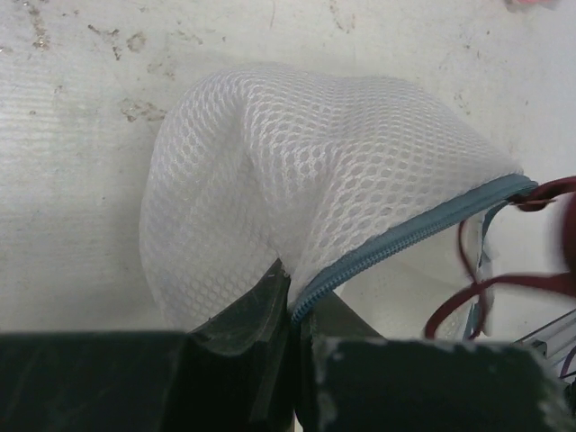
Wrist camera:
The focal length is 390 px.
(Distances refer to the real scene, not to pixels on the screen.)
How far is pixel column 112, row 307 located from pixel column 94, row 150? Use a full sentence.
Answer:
Between pixel column 112, row 307 and pixel column 94, row 150, the distance is 7 centimetres.
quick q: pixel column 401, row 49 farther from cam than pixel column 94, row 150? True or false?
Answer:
True
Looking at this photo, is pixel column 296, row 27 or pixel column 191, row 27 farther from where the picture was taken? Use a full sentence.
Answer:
From the camera's viewpoint, the farther of pixel column 296, row 27 and pixel column 191, row 27 is pixel column 296, row 27.
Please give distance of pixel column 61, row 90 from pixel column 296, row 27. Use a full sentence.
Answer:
The distance separating pixel column 61, row 90 and pixel column 296, row 27 is roughly 14 centimetres.
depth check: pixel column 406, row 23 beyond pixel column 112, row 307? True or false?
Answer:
True
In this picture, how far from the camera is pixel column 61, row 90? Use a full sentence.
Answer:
In this image, the depth of pixel column 61, row 90 is roughly 18 centimetres.
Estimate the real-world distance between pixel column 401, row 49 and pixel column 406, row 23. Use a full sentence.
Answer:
Measured in 3D, the distance from pixel column 401, row 49 to pixel column 406, row 23 is 2 centimetres.
